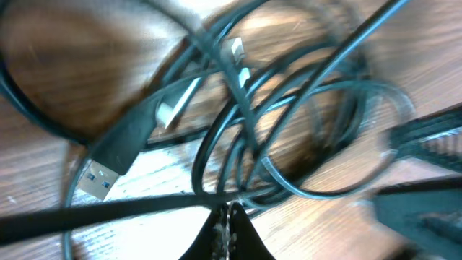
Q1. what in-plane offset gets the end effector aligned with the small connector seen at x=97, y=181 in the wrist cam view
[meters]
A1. 0.059 metres left and 0.007 metres up.

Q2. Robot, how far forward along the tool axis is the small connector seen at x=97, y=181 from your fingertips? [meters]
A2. That'd be 0.012 metres.

